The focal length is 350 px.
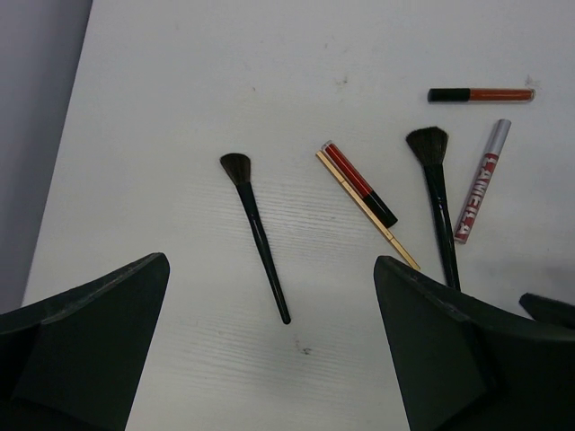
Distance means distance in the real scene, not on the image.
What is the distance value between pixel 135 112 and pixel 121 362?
32.1 cm

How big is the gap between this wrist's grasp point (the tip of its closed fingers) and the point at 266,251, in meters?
0.187

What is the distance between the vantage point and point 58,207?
14.04 inches

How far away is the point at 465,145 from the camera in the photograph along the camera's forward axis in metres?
0.351

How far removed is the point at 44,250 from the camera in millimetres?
351

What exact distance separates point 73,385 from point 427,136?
347 mm

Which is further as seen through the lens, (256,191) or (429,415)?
(256,191)

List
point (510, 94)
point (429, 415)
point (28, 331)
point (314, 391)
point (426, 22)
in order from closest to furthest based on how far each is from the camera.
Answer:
point (28, 331) < point (429, 415) < point (314, 391) < point (510, 94) < point (426, 22)

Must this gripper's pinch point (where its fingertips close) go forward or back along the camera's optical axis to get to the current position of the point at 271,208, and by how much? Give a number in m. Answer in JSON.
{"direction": "forward", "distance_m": 0.200}

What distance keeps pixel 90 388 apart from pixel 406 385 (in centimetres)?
9.3

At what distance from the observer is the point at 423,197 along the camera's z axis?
34.6 centimetres

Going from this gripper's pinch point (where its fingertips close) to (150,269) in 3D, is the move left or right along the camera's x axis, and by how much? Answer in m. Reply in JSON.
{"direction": "left", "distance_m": 0.044}

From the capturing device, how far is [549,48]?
1.186ft

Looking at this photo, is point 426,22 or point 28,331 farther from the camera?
point 426,22

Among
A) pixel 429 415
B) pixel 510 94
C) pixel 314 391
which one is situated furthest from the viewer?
pixel 510 94

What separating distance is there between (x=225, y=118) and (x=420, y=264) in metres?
0.244

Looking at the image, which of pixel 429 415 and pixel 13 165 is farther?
pixel 13 165

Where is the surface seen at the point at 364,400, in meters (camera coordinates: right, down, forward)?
(0.075, 0.167, 0.323)

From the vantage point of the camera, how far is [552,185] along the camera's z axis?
1.126 ft

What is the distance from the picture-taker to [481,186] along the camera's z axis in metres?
0.337

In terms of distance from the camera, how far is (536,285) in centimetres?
33.2

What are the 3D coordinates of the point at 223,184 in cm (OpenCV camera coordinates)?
(-6.1, -3.7, 35.4)

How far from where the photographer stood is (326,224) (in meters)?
0.345

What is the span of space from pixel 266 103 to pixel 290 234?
0.455ft

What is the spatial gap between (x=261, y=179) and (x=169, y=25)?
201 millimetres

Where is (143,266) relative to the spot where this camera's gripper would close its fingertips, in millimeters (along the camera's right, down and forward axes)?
(-45, -1, -24)

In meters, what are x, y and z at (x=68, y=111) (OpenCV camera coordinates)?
(-0.229, -0.117, 0.370)
